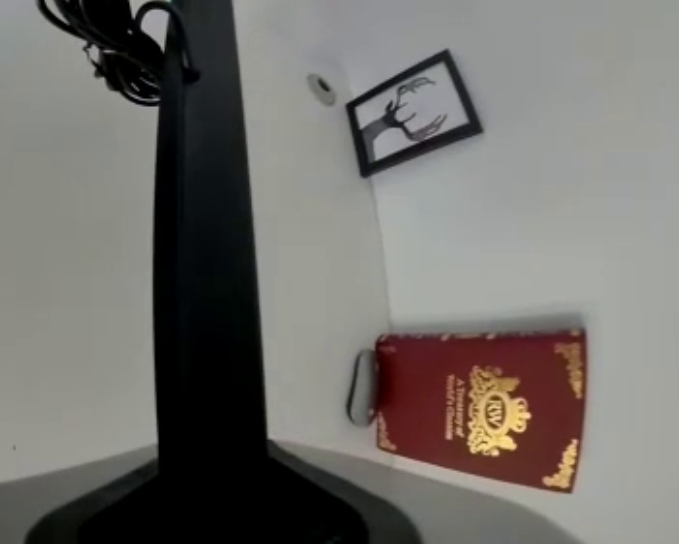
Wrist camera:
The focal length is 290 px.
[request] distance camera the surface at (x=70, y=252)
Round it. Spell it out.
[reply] sixteen centimetres
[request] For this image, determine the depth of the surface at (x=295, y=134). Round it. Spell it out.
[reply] thirty-nine centimetres
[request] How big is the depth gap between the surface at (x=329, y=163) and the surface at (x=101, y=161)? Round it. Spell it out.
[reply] twenty-five centimetres
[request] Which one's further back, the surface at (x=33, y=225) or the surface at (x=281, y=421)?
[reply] the surface at (x=281, y=421)
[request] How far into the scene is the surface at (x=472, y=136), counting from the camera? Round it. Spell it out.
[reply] forty-two centimetres
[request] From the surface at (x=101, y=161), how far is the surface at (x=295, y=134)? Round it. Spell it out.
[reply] twenty-six centimetres
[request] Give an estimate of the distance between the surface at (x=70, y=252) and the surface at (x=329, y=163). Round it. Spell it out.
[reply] thirty-seven centimetres
